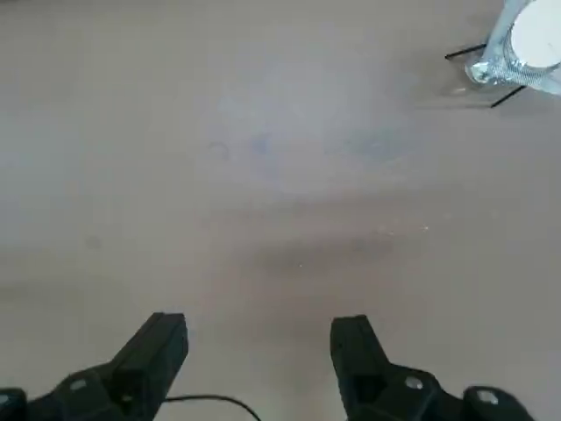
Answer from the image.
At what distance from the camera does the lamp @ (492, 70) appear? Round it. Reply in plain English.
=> The z-distance from the camera to the lamp @ (492, 70) is 0.44 meters.
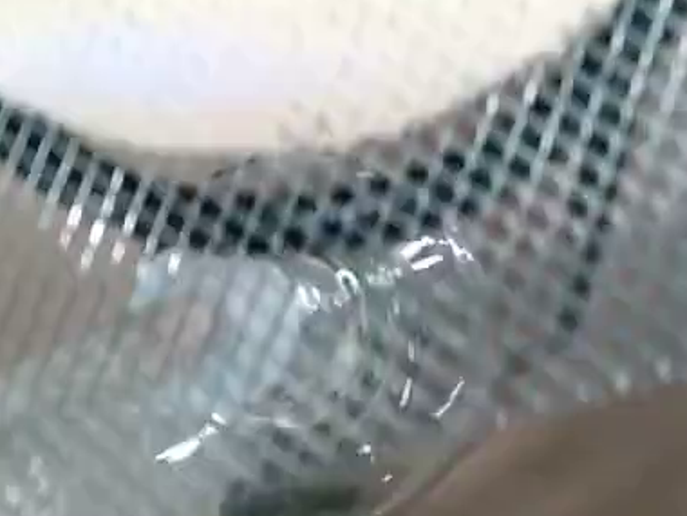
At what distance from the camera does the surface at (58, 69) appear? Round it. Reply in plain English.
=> The z-distance from the camera to the surface at (58, 69) is 0.06 meters.
